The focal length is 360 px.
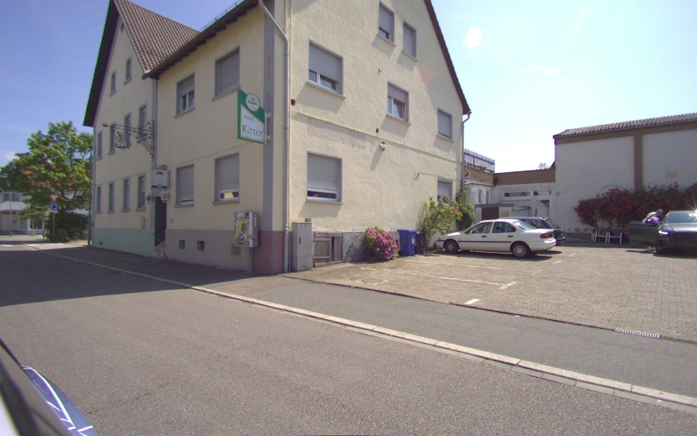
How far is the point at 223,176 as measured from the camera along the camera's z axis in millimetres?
12754

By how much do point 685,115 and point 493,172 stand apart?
10.7 meters

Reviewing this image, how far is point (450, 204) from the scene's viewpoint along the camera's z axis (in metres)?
19.2

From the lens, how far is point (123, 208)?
64.4ft

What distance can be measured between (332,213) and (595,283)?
7.52m

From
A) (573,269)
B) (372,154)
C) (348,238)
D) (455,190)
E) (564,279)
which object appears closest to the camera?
(564,279)

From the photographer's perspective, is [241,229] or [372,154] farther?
[372,154]

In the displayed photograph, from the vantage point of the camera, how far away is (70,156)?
107 ft

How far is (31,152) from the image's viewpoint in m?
30.0

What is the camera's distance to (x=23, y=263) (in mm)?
15073

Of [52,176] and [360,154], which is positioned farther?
[52,176]

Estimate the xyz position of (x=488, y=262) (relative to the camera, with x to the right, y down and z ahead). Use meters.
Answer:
(5.08, 1.53, 12.62)

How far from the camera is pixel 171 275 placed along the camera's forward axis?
11.1 metres

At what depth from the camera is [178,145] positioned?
1494 cm

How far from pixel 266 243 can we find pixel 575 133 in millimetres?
19462

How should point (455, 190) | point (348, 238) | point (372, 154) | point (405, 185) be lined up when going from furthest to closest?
point (455, 190)
point (405, 185)
point (372, 154)
point (348, 238)

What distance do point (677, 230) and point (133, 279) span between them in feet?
60.6

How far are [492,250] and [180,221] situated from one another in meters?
12.5

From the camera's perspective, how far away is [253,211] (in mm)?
11221

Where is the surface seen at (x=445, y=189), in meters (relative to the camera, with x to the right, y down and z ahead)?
(5.31, -1.37, 18.85)

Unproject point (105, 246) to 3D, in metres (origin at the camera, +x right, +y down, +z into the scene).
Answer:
(-14.15, 1.70, 21.60)

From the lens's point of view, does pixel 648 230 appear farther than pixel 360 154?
Yes

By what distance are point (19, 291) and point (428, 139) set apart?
15529 millimetres
